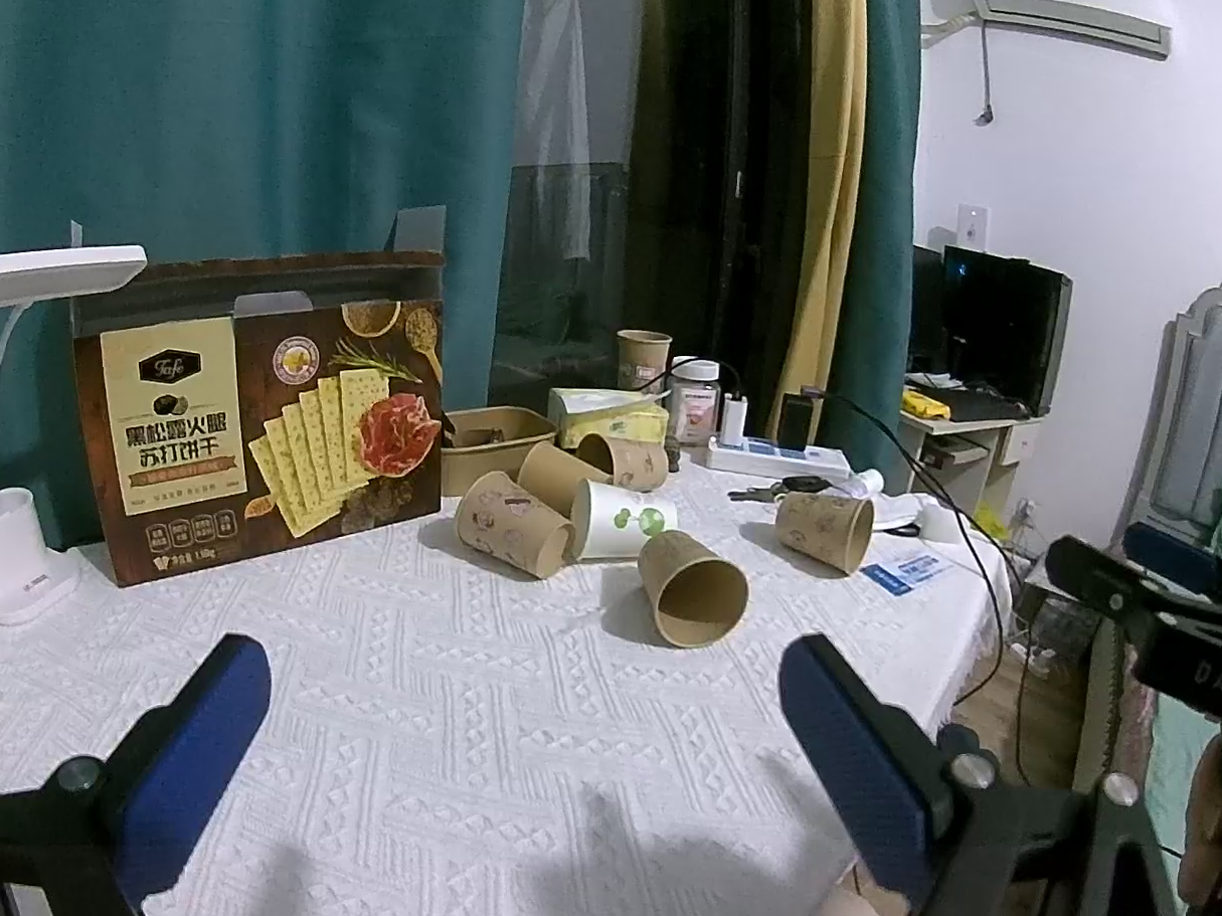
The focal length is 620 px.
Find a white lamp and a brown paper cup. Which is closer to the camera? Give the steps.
White lamp: at (12, 572), depth ~ 38.5 cm
Brown paper cup: at (504, 522), depth ~ 51.1 cm
Compare the depths: 38.5 < 51.1
Closer: white lamp
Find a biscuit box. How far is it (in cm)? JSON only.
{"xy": [257, 404], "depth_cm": 47.7}
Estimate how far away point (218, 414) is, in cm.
45.9
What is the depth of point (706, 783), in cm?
31.2
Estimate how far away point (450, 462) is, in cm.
64.1
